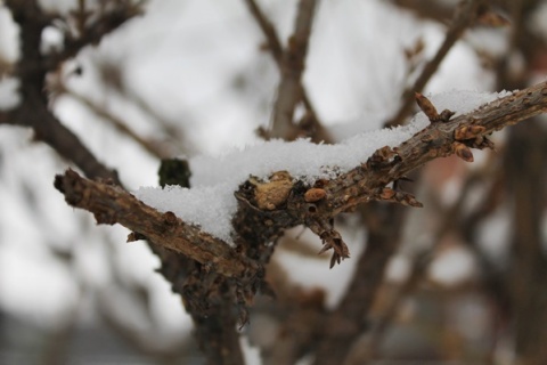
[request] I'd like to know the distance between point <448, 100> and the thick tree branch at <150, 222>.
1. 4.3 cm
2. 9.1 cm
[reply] 2. 9.1 cm
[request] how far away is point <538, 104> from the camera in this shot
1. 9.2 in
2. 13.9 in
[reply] 1. 9.2 in
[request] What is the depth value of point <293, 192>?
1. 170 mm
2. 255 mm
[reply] 2. 255 mm
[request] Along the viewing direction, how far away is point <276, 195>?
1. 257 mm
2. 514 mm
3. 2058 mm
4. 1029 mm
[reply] 1. 257 mm
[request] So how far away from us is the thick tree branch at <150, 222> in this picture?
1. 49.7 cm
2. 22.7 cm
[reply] 2. 22.7 cm
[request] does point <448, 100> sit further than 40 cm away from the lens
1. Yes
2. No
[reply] 2. No
